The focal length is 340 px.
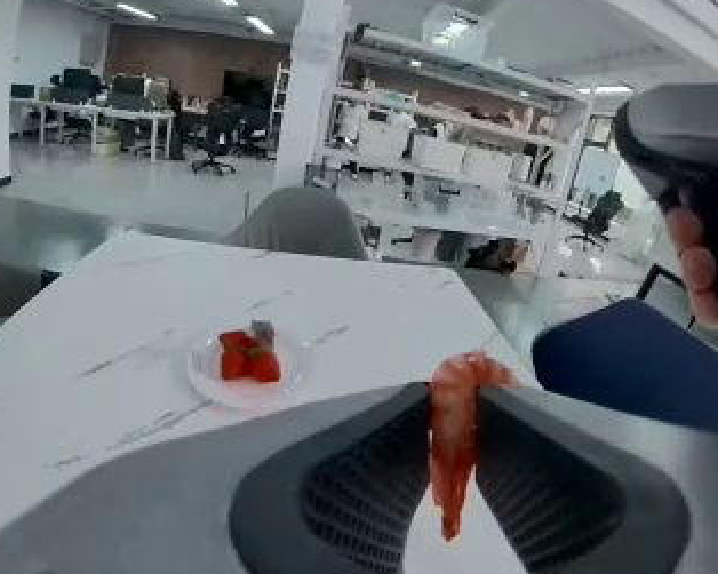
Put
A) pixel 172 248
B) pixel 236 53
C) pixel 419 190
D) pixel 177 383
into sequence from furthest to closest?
pixel 236 53 > pixel 419 190 > pixel 172 248 > pixel 177 383

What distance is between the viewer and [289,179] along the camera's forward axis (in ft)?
7.189

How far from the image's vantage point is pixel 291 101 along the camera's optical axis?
197.8 cm

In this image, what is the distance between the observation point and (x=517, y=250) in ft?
9.403

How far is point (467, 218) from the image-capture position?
2.689 m

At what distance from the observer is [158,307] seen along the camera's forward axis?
48.4cm

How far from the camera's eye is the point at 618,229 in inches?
185.15

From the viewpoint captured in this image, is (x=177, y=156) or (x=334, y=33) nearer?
(x=334, y=33)

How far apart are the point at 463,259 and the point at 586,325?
2.560m

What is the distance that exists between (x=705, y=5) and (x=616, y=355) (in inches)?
139.27

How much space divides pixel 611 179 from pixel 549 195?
13.348ft

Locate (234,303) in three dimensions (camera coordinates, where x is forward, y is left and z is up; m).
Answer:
(0.524, 0.183, -0.026)

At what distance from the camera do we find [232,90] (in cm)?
598.8

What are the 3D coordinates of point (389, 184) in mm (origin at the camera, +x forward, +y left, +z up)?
(2816, -238, 860)

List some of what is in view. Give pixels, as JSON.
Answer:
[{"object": "orange-pink shrimp", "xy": [456, 437]}]

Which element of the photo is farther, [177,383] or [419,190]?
[419,190]

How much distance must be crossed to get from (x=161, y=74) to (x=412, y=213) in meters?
6.459

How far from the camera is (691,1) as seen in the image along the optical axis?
52.48 inches
